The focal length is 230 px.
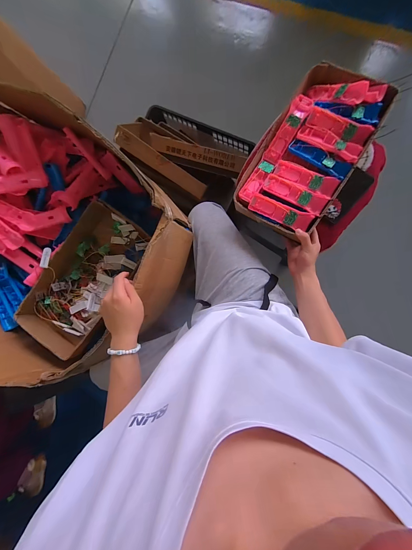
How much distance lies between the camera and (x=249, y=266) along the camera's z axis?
60.7cm

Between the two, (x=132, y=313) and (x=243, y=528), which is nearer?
(x=243, y=528)

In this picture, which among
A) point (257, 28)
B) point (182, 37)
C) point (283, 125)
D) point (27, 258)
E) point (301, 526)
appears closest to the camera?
point (301, 526)

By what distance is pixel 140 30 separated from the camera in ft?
4.628

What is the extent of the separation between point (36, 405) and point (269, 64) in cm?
284.5

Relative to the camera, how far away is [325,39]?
1656mm

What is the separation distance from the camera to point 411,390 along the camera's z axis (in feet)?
0.667

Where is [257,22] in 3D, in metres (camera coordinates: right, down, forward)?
(0.288, -1.401, 1.275)

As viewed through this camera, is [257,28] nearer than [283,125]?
No

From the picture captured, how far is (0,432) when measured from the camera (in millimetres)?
1163

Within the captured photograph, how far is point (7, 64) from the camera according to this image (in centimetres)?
88.4

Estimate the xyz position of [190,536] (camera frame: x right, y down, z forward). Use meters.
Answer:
(-0.009, 0.156, 0.137)

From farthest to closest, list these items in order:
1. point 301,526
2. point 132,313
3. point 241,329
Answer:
1. point 132,313
2. point 241,329
3. point 301,526

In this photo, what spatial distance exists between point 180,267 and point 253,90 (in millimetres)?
2081

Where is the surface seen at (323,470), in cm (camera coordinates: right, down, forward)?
(8.0, 13.3, 15.6)

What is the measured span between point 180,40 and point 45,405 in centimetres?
237.8

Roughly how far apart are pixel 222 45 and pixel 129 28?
575 millimetres

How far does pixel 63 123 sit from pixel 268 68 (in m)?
1.918

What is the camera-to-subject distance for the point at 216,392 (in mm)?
246

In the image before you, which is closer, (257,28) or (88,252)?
(88,252)

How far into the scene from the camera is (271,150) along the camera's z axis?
618 millimetres

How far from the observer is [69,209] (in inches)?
26.46

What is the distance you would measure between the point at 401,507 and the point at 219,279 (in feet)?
1.717
